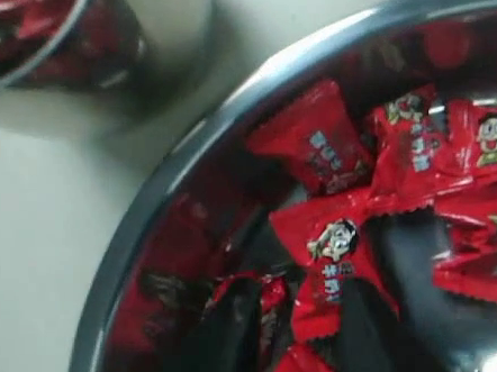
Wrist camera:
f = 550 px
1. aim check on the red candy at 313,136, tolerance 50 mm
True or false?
True
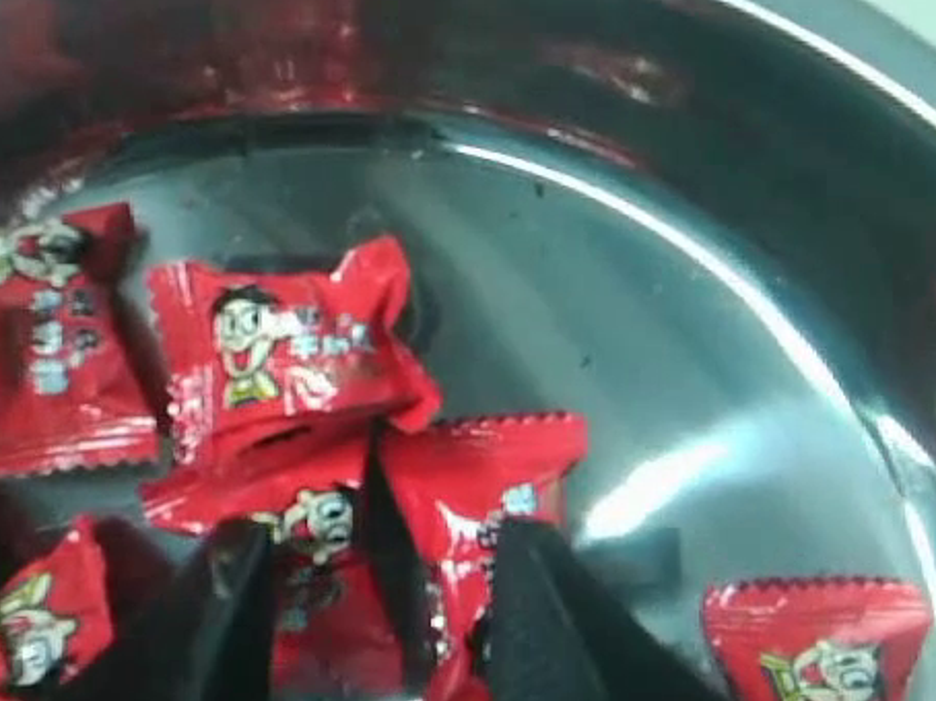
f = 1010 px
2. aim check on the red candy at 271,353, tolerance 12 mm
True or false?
False
